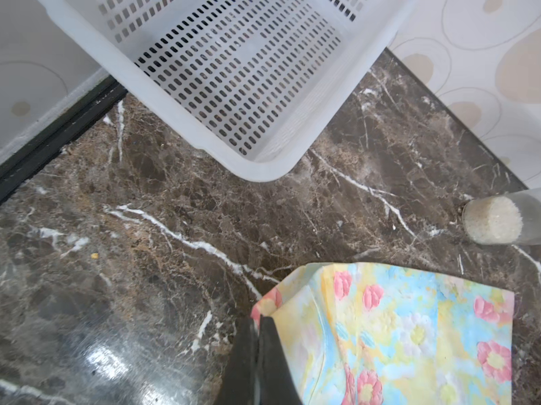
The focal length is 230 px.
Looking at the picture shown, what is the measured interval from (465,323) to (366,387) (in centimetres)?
17.0

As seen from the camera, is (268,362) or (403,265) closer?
(268,362)

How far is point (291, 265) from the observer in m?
0.275

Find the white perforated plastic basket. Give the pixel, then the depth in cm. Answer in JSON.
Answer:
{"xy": [249, 168], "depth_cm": 16.8}

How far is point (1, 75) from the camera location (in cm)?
19.6

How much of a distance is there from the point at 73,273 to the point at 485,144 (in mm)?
647

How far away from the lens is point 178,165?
257 mm

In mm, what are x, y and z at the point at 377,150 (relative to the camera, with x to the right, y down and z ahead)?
(153, -71, 341)

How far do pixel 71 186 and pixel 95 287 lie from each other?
0.101 meters

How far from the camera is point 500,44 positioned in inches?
13.28

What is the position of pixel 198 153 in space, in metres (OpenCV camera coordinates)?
(-0.087, -0.055, 0.265)

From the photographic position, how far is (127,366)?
0.211 metres

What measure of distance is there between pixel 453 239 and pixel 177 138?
408mm

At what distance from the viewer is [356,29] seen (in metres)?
0.355

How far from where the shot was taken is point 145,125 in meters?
0.254

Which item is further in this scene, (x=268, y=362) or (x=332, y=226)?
(x=332, y=226)

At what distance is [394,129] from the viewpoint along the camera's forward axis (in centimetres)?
35.8

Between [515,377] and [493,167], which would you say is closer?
[515,377]
